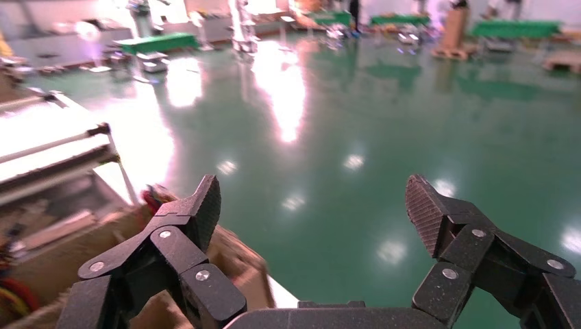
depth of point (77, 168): 98 centimetres
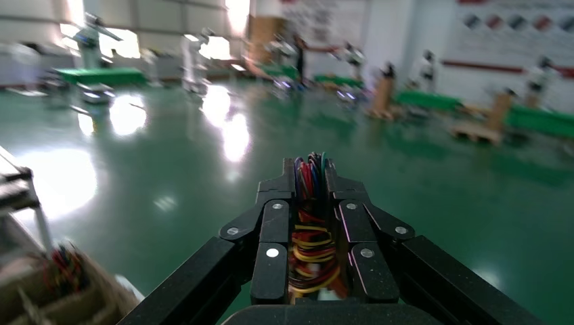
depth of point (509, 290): 139 centimetres
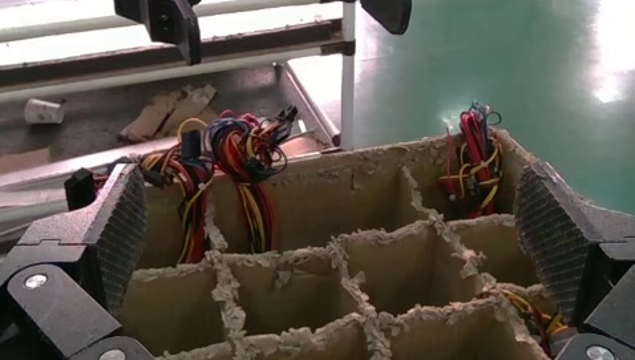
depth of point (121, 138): 154 centimetres
